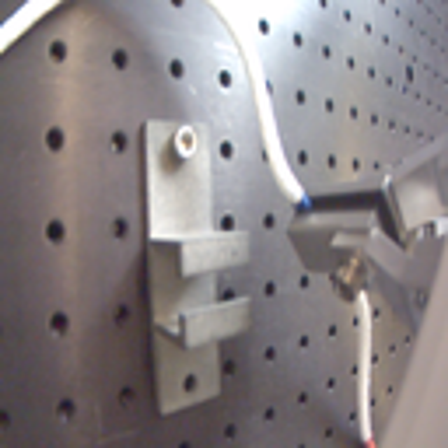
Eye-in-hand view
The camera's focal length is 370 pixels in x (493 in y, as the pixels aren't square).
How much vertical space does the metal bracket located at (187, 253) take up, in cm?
2.9 centimetres.

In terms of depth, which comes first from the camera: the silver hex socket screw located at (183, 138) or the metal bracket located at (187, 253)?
The metal bracket.

